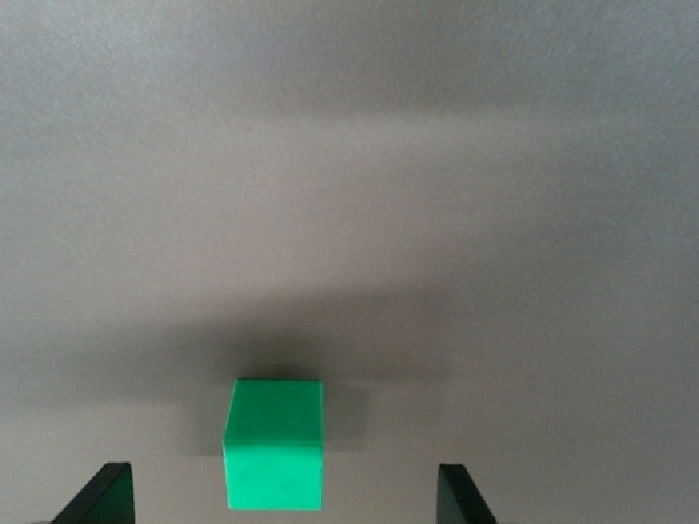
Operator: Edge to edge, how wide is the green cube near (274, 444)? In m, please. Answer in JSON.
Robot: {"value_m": 0.033}
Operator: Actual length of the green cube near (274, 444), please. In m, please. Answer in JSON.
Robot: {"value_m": 0.047}
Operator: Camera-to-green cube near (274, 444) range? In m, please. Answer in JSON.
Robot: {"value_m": 0.172}
